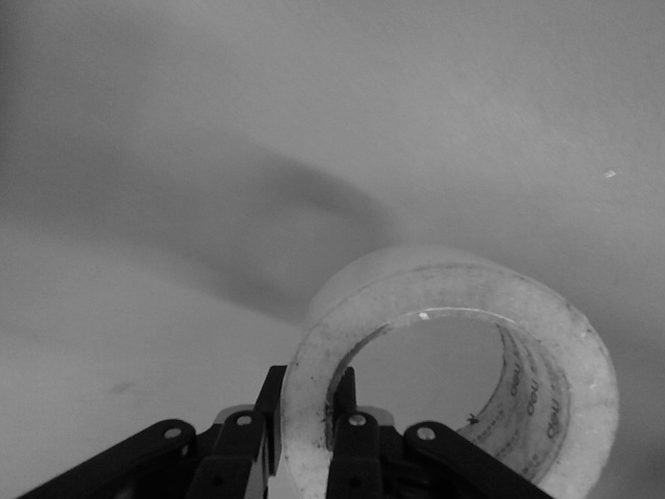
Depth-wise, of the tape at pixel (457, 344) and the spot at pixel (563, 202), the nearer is the spot at pixel (563, 202).
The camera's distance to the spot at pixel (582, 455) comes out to 0.13 metres.
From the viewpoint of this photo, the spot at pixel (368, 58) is 0.24 metres away.
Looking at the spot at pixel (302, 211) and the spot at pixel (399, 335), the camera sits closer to the spot at pixel (302, 211).
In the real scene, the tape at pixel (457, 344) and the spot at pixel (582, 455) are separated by 0.19 metres, point to point.
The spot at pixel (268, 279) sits 0.29 metres from the camera.
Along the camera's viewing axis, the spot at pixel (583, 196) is 0.27 metres out.
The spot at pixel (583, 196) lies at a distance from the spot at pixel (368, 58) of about 0.17 metres.
